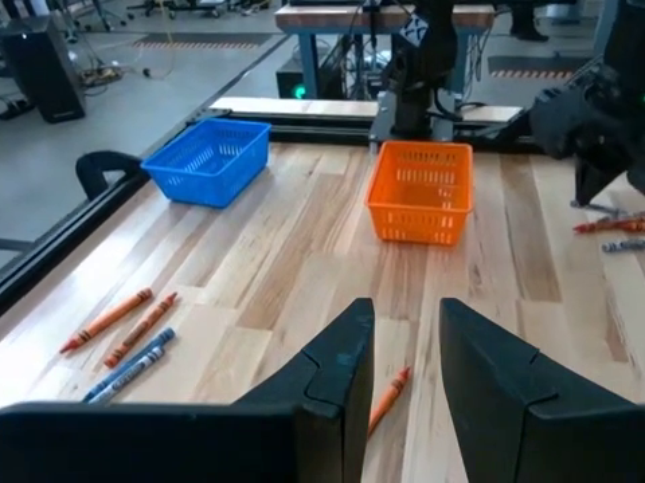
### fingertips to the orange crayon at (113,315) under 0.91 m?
Yep

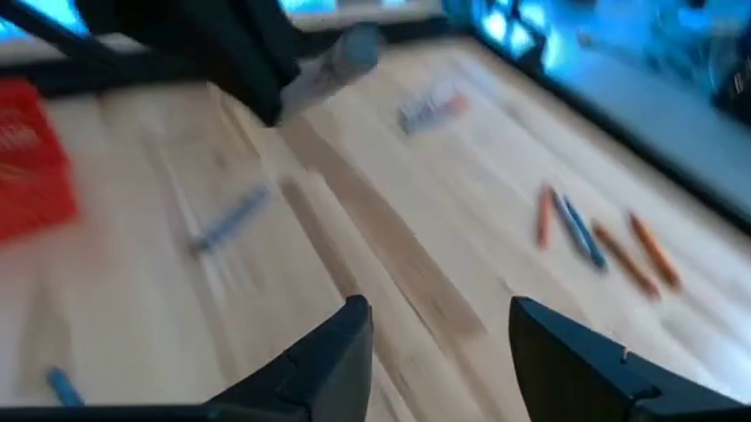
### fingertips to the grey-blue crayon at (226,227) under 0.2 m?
Nope

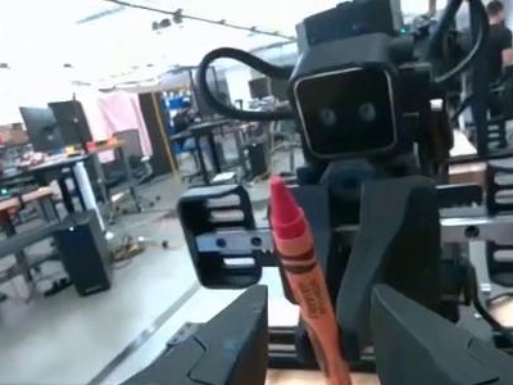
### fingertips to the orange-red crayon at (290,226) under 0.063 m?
Yep

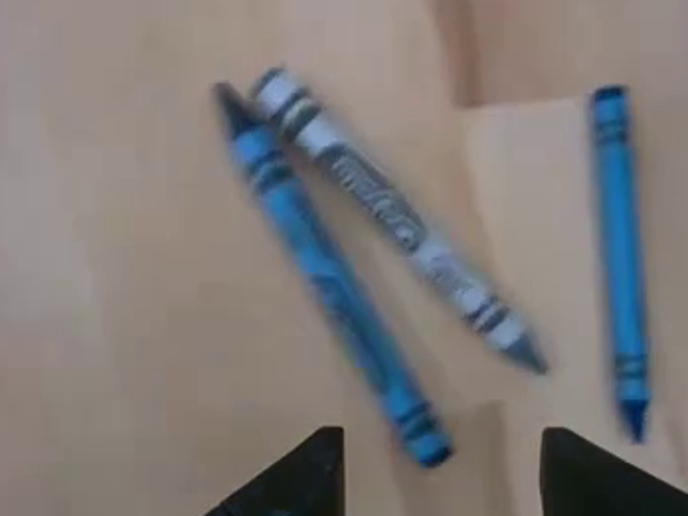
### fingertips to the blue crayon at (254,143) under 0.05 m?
Nope

